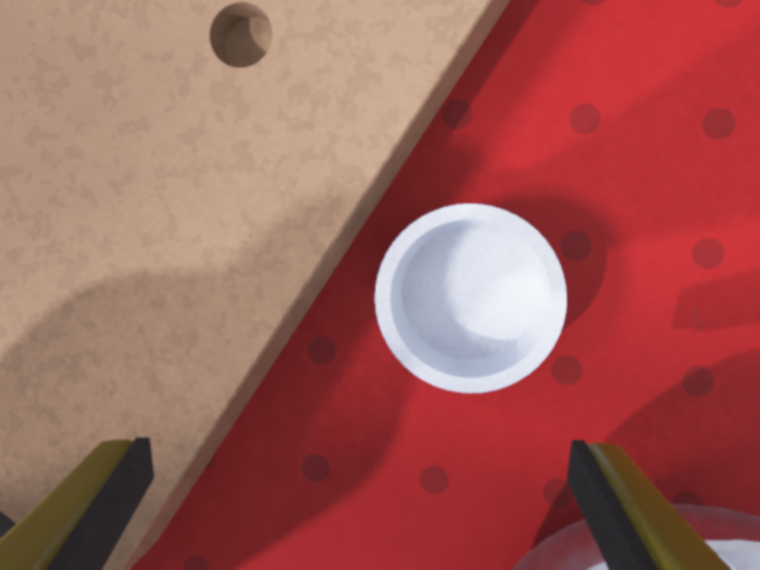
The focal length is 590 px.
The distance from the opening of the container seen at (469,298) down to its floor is 0.01 m.
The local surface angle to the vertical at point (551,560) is 9 degrees.
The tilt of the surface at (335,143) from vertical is 90 degrees.
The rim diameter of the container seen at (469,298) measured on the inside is 0.03 m.
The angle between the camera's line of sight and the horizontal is 82 degrees.
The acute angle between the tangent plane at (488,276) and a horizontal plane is 0 degrees.
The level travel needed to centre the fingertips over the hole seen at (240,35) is 0.08 m.
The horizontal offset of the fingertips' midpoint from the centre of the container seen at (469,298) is 0.03 m.
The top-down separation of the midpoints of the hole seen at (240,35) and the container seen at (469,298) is 0.07 m.
